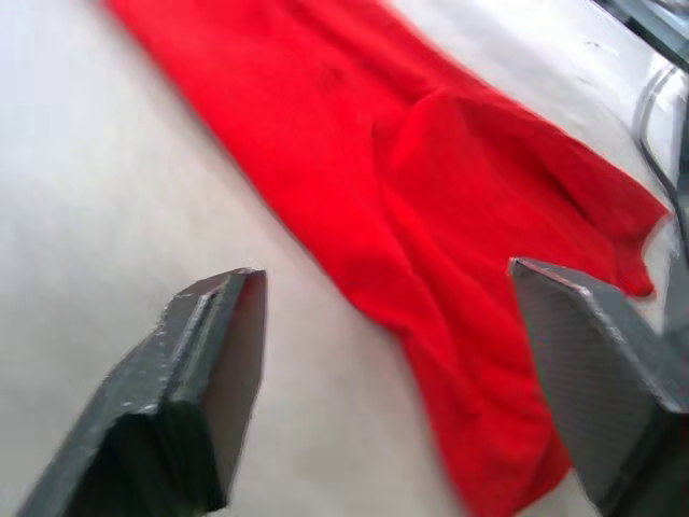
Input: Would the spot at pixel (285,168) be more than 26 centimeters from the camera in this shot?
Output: No.
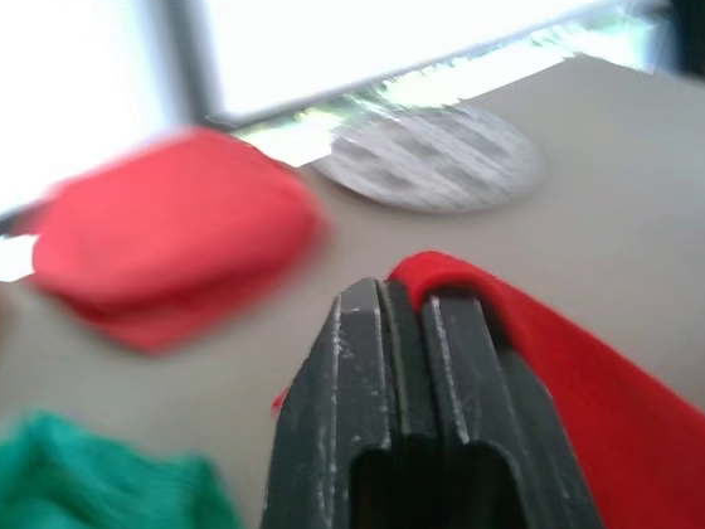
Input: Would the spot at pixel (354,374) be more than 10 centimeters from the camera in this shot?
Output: No.
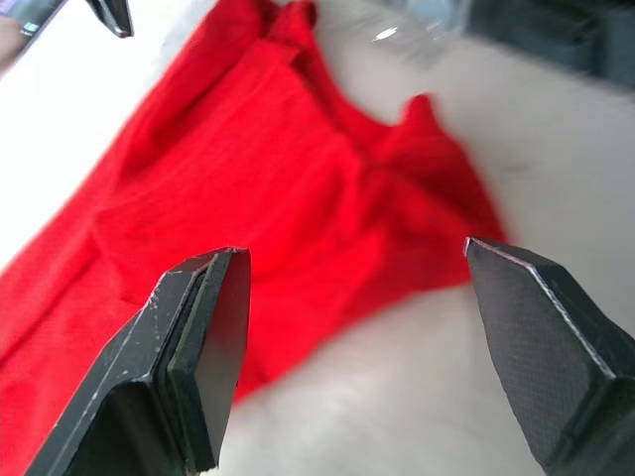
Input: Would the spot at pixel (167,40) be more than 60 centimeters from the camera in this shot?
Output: No.
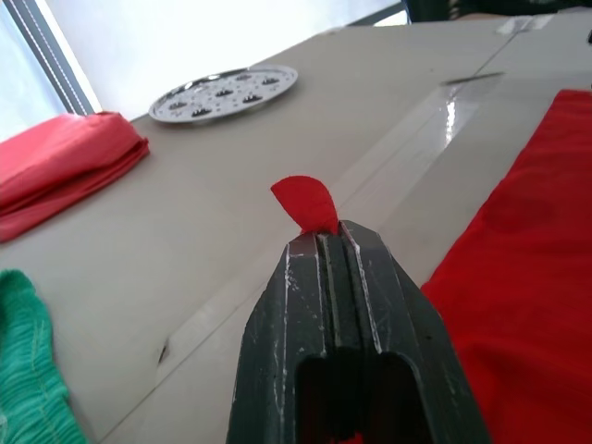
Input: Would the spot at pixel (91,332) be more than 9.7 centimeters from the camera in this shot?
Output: Yes.
